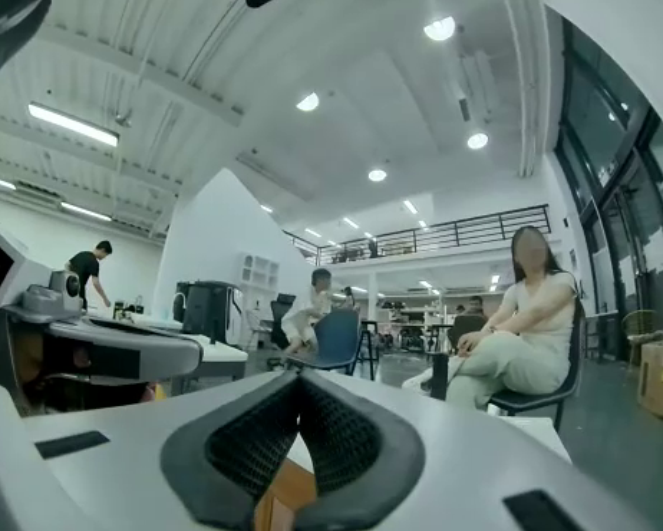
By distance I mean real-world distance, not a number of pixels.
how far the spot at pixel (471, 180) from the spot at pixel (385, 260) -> In the real scene, the spot at pixel (471, 180) and the spot at pixel (385, 260) are separated by 3.26 meters, point to point.
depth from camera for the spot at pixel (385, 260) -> By my estimate, the spot at pixel (385, 260) is 6.38 meters from the camera.
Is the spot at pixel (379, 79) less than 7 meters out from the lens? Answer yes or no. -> yes
